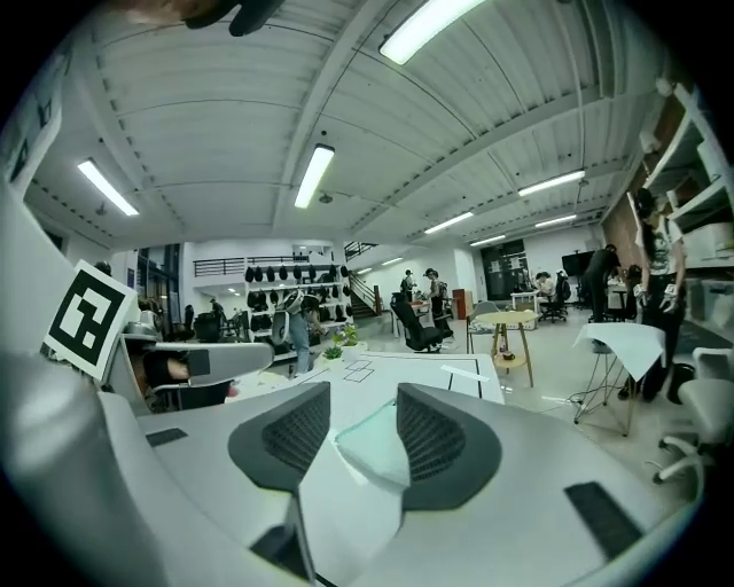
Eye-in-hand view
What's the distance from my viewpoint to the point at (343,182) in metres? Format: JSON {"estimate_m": 2.47}
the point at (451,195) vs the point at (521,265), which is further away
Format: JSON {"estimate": "point at (521,265)"}
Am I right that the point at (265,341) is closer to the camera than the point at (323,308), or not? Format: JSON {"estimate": true}
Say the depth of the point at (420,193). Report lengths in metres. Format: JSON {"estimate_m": 2.90}
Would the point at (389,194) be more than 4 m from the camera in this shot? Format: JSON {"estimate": false}
